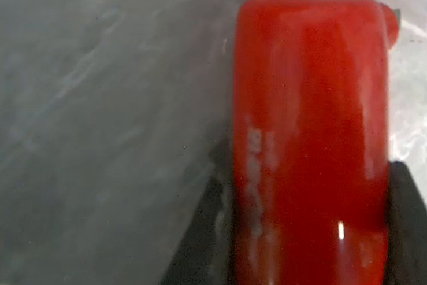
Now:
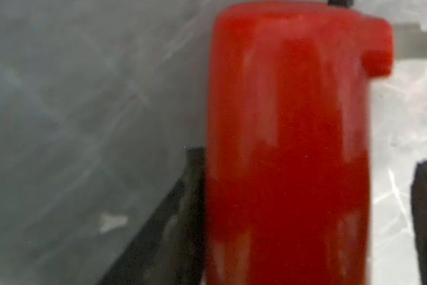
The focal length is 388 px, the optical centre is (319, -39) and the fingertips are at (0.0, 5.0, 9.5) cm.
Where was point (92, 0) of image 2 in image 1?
out of view
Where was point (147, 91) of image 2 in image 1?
[34, 136]
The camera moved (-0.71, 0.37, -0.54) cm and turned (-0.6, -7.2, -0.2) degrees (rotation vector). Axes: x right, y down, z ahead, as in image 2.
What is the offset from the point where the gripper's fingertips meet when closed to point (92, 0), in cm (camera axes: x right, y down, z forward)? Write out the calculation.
Match in image 1: out of view, so can't triangulate
Depth by eye ≈ 8.4 cm
Right of the camera = (x - centre x) × depth / focal length = (92 - 319) × 8.4 / 388 = -4.9 cm
Down from the camera = (y - centre y) × depth / focal length = (0 - (-39)) × 8.4 / 388 = 0.8 cm
Offset = (right, down, depth) - fingertips = (-4.9, 0.8, 8.4) - (0.0, 5.0, 9.5) = (-4.9, -4.2, -1.1) cm
Between the fingers? no
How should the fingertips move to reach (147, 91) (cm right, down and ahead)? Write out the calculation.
Match in image 1: (34, 136)
Lens distortion: small
Without the rotation = (34, 136) rotated by (0.6, 7.2, 0.2) degrees = (104, 117)
Disparity in x = 104 - 147 = -43 px
Pixels from centre = 104 - 319 = -215 px
Depth = (focal length × move right - pixels from centre × move ahead) / disparity = (388 × (-0.71) - (-215) × (-0.54)) / (-43) = (-275.48 - 116.1) / (-43) = -391.58 / (-43) = 9.1 cm
Right of the camera ≈ -4.0 cm
Down from the camera ≈ 2.8 cm
Offset = (right, down, depth) - fingertips = (-4.0, 2.8, 9.1) - (0.0, 5.0, 9.5) = (-4.0, -2.2, -0.4) cm
Between the fingers? no
